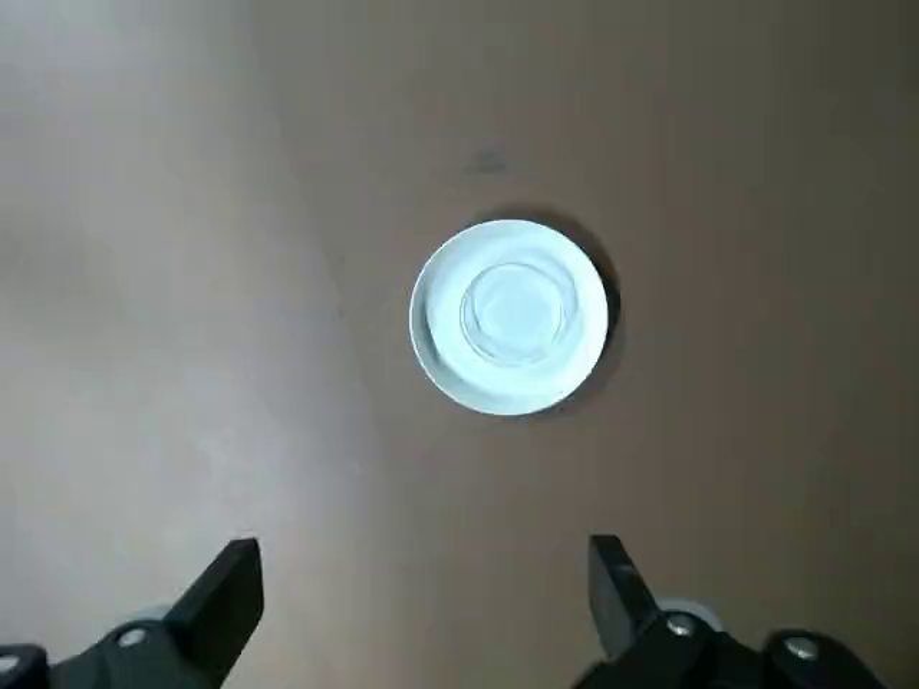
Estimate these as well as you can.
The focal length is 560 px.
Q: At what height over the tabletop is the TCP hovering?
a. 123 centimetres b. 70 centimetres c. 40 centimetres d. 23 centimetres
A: c
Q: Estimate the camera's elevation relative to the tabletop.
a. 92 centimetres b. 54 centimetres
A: b
